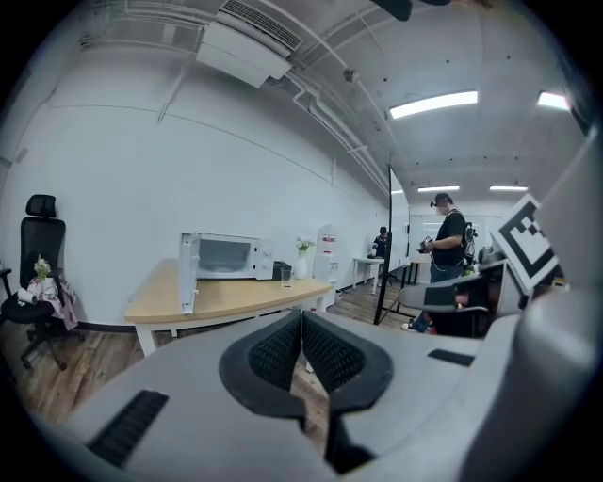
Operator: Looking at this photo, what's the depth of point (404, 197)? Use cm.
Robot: Roughly 151.0 centimeters.
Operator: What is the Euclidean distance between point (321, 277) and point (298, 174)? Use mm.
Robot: Roughly 1620 millimeters.
